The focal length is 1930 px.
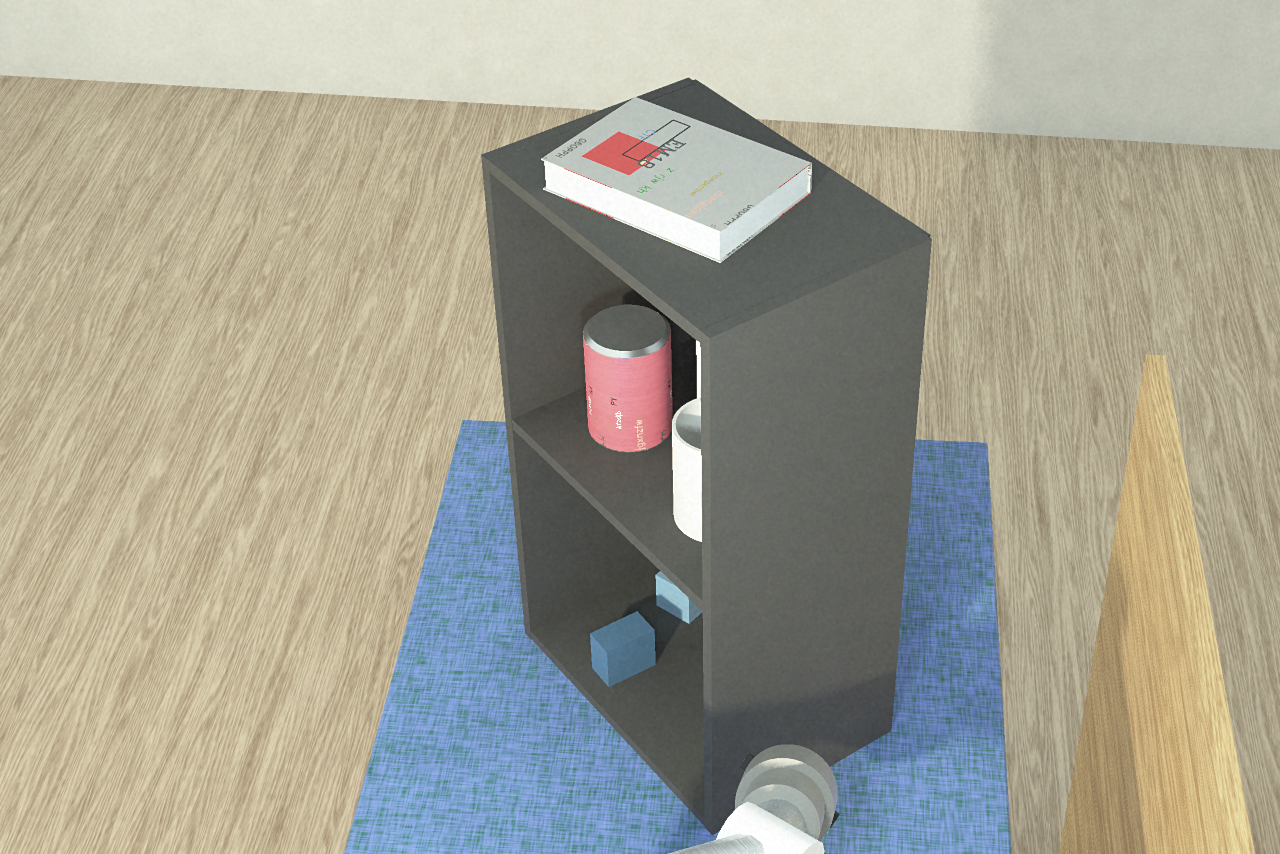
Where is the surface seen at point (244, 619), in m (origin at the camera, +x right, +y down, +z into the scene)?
(-0.617, 0.300, 3.007)

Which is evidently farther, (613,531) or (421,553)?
(421,553)

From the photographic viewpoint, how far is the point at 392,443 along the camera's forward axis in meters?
3.331

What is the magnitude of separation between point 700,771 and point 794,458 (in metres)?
0.389

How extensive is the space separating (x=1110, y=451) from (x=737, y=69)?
1.284m

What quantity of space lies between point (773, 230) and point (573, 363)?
323 mm

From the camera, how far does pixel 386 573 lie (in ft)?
10.101

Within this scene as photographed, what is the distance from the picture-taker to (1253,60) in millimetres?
3878

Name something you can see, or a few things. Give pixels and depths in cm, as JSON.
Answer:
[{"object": "book", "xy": [677, 178], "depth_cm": 145.8}]

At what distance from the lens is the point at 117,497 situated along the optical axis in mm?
3240

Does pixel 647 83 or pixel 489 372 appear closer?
pixel 489 372

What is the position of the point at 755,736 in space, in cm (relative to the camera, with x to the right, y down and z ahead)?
(9.9, 26.4, 164.7)

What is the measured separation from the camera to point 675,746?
175.5 cm

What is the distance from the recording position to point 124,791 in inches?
108.05

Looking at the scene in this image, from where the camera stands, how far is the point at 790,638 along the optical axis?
160.0 cm

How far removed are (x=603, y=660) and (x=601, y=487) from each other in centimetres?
23.7

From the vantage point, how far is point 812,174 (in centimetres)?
150.9

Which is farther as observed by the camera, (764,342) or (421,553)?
(421,553)
